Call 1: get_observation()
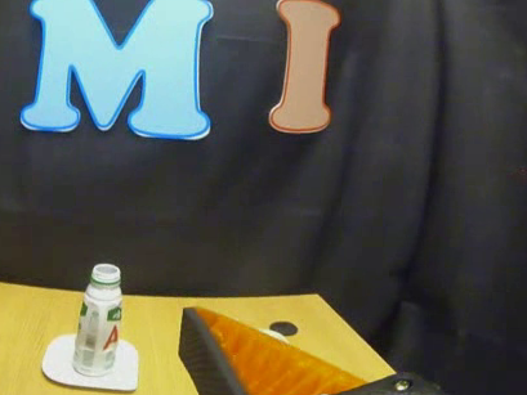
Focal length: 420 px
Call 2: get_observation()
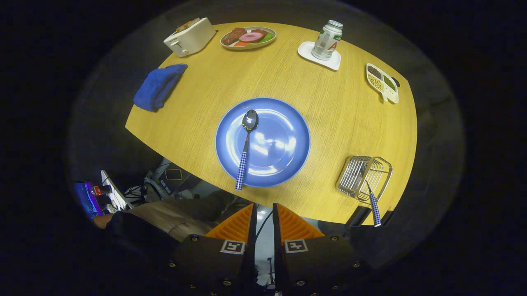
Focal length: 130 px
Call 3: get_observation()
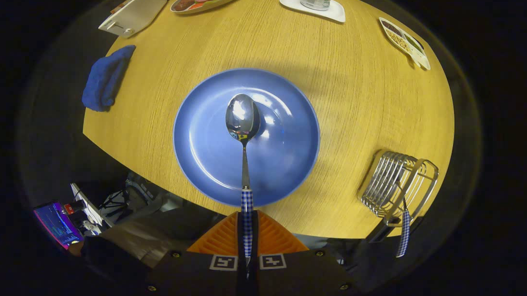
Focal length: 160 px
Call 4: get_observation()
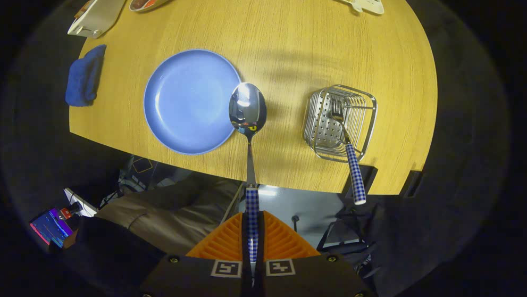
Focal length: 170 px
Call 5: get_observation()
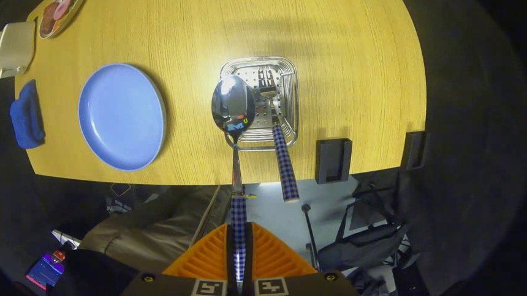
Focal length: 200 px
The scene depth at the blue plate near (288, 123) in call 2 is 0.293 metres.
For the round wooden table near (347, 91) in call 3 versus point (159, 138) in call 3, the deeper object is point (159, 138) in call 3.
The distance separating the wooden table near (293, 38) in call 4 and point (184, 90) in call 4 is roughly 0.236 metres.
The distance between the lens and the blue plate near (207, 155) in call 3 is 0.228 metres.
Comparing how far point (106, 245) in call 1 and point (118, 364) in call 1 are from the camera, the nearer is point (118, 364) in call 1.
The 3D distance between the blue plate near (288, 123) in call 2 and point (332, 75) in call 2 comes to 0.237 metres.
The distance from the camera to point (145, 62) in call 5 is 0.262 metres.
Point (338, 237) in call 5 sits 0.895 metres from the camera.
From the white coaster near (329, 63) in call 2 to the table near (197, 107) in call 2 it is 0.421 metres.
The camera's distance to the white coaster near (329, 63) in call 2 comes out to 0.291 metres.
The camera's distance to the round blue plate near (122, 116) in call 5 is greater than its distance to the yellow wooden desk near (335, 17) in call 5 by 0.052 metres.
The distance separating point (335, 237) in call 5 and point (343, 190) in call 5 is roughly 0.496 metres.
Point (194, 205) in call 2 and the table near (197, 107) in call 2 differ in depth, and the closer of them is the table near (197, 107) in call 2.
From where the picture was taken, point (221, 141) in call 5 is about 0.312 metres away.
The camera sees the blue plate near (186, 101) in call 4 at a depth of 0.296 metres.
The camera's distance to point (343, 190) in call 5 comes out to 1.210 metres.
